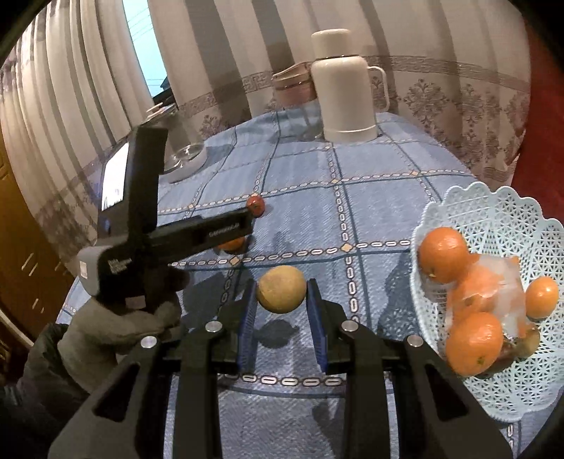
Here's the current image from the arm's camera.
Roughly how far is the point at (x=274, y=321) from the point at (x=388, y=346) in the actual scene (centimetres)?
That's roughly 12.4 centimetres.
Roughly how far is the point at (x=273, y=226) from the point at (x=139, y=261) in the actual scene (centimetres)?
That's roughly 18.0 centimetres.
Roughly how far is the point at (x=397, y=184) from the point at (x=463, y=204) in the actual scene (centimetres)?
That's roughly 11.8 centimetres.
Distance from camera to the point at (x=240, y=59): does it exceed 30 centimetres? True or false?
true
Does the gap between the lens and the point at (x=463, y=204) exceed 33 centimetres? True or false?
false
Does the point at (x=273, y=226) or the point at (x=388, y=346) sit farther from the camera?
The point at (x=273, y=226) is the more distant one.
